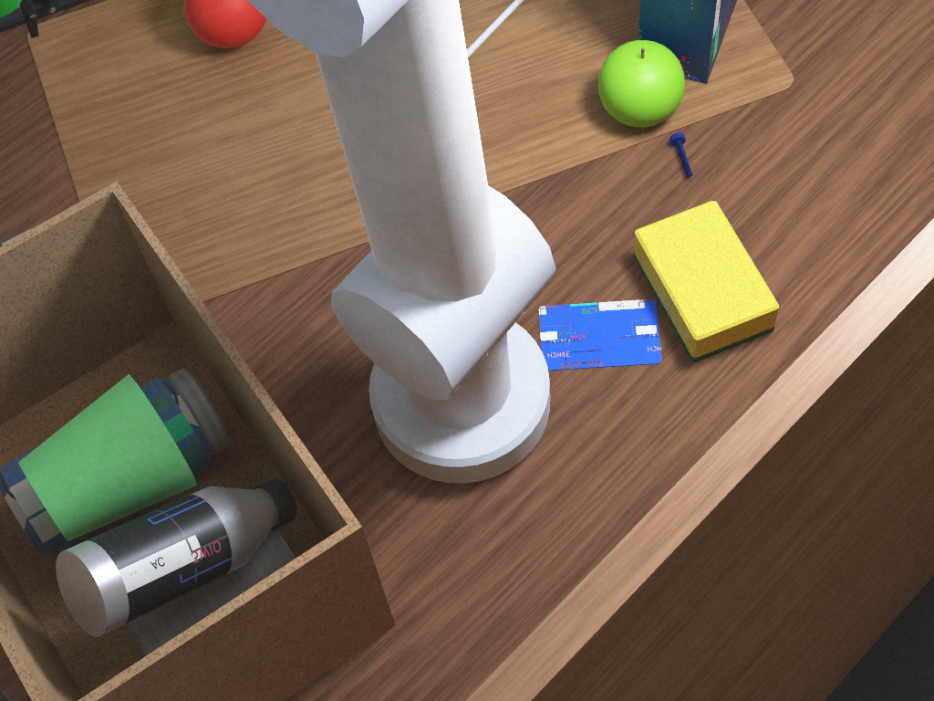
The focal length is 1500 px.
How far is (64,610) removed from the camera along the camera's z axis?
101.3 cm

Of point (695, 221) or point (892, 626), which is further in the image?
point (892, 626)

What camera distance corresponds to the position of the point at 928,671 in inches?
69.98

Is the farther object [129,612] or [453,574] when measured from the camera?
[453,574]

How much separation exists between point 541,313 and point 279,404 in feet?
0.664

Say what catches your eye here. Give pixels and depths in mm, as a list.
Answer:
- card (600, 334): 1090 mm
- sponge (705, 281): 1066 mm

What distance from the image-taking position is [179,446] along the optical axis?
3.249ft

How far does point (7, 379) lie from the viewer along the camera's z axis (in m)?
1.052

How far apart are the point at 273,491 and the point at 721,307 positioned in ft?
1.126

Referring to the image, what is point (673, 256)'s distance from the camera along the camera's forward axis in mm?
1078

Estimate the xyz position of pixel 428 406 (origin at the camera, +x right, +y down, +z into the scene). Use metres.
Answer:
(-0.026, 0.038, 1.005)

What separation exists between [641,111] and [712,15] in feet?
0.289

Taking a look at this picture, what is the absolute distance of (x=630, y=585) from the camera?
2.137 ft

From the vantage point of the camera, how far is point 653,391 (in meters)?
1.066

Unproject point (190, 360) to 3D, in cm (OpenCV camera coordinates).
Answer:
(-20.4, 0.8, 110.1)

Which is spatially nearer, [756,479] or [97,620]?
[756,479]

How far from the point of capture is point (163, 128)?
3.973ft

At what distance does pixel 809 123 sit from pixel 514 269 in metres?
0.381
